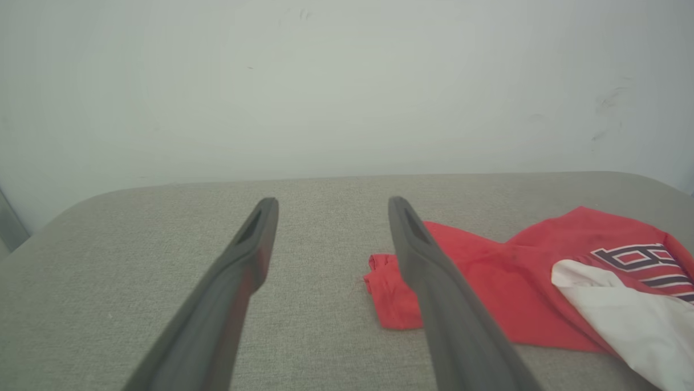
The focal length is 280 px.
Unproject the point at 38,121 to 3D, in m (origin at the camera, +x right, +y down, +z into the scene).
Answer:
(-0.611, -0.145, 0.506)

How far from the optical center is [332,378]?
206 millimetres

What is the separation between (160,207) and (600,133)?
0.976 m

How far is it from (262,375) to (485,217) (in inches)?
12.54

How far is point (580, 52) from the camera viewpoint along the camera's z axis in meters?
0.582

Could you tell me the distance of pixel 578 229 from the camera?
0.296m

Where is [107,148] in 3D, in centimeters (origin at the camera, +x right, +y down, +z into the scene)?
(-49.7, -9.8, 55.3)

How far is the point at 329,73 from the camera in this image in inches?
21.26

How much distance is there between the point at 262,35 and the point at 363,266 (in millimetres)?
450

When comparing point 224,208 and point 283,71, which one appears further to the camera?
point 283,71

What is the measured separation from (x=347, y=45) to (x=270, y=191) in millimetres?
315

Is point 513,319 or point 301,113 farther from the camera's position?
point 301,113

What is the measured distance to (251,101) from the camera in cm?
54.7

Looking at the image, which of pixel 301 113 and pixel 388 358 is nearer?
pixel 388 358

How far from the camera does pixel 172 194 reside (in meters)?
0.430

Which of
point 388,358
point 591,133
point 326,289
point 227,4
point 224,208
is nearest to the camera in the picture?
point 388,358

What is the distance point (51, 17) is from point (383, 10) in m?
0.582

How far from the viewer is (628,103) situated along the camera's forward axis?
66.0 cm

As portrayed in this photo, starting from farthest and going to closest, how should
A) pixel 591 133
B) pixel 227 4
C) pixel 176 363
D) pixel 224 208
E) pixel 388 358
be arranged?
pixel 591 133 > pixel 227 4 > pixel 224 208 > pixel 388 358 > pixel 176 363

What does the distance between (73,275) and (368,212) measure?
1.106 feet

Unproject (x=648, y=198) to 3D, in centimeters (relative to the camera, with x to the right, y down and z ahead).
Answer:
(50.6, 0.7, 45.1)

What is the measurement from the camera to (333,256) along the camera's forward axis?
30.7cm

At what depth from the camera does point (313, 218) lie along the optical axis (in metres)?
0.367
